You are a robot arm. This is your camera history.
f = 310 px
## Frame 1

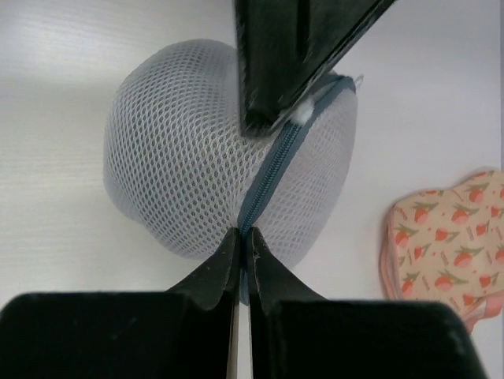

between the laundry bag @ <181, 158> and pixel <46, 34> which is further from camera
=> pixel <46, 34>
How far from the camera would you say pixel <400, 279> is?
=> 0.383 m
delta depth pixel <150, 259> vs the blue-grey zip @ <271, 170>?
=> 0.164 m
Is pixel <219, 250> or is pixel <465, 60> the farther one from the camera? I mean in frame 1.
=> pixel <465, 60>
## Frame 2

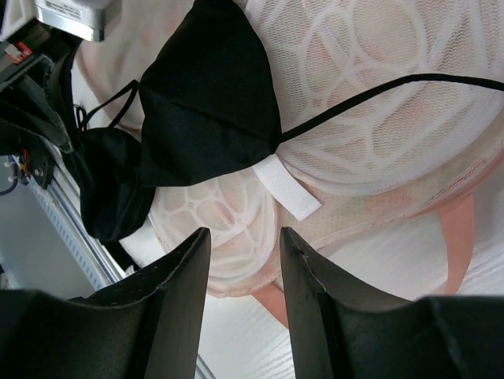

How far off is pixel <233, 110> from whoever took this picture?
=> 0.193 m
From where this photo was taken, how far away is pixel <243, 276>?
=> 0.258 m
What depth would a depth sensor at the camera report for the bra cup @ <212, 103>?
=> 0.197 m
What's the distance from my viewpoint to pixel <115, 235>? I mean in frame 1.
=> 0.283 m
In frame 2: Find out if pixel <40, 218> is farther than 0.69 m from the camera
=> no
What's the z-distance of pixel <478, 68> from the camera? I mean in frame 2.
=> 0.142 m
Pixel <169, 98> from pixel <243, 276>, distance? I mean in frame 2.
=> 0.151 m
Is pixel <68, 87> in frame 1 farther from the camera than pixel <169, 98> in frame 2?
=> yes
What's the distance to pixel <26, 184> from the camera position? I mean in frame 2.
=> 0.541 m
